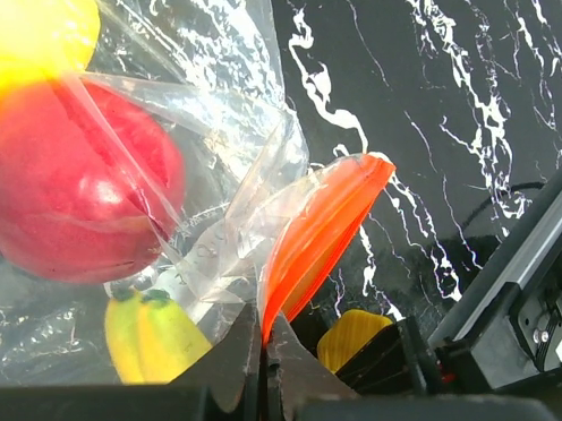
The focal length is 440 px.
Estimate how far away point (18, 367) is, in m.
0.197
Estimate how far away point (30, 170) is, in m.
0.149
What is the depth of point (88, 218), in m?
0.155
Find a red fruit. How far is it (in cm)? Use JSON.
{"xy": [67, 189], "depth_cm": 15.1}
